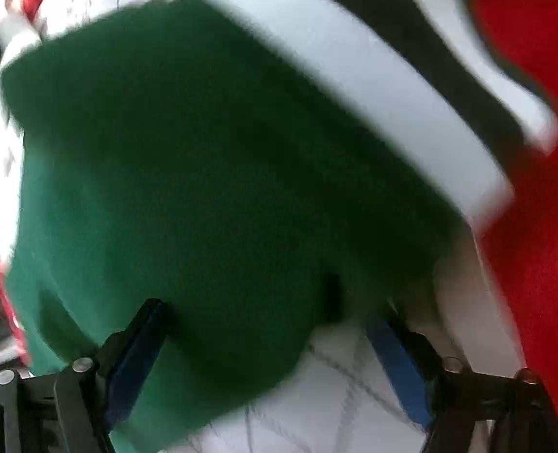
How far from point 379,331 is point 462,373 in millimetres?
39

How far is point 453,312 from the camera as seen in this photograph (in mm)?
104

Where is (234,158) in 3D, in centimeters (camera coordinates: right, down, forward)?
(-1.7, -2.6, 11.0)

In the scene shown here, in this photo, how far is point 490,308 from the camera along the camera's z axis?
9.6 cm

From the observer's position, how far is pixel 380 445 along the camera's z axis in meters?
0.13

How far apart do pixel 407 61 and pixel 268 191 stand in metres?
0.08

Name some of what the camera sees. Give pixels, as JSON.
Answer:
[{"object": "striped band", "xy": [390, 87]}]

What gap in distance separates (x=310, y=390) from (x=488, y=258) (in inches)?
4.31

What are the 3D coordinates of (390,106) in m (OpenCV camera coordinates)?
(0.044, -0.047, 0.104)

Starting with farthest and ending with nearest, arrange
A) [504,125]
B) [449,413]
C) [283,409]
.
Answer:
[283,409]
[504,125]
[449,413]

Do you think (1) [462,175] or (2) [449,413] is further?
(1) [462,175]

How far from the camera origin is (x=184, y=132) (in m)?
0.11

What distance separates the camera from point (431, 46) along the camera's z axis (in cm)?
9.1

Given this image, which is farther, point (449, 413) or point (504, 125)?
point (504, 125)

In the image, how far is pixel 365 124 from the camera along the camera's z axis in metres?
0.11

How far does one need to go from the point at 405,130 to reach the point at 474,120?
0.03 m

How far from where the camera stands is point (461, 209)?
98 mm

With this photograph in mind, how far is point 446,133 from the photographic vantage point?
96 mm
